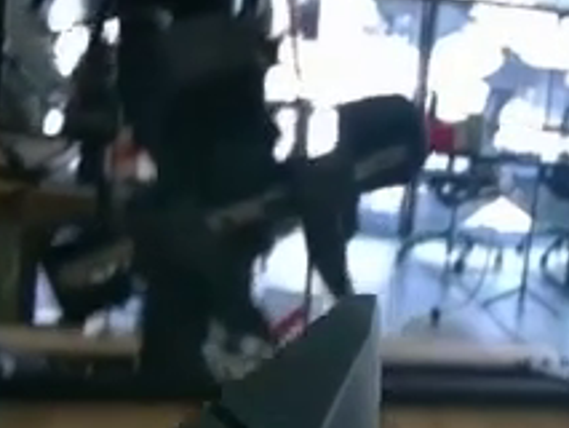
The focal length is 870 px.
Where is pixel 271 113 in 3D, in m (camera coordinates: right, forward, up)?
(-0.005, 0.407, 0.046)

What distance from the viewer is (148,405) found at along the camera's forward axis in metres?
0.73

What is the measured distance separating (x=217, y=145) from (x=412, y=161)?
9.4 centimetres

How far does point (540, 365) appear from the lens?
81.5cm

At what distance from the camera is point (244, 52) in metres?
0.38

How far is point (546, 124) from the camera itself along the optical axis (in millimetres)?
4592

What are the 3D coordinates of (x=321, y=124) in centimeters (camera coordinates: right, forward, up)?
(1.9, 41.9, 4.3)

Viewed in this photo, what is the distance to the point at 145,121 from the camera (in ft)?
1.35

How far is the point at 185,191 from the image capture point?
1.290 feet

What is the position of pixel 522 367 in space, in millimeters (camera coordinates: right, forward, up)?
(229, 815, -148)

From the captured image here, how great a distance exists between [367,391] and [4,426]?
63.9 centimetres

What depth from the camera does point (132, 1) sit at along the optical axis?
16.65 inches

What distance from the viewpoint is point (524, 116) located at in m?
4.59

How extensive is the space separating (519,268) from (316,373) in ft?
14.77

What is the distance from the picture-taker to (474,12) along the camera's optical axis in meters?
4.55

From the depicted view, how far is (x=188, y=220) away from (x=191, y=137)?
1.62 inches
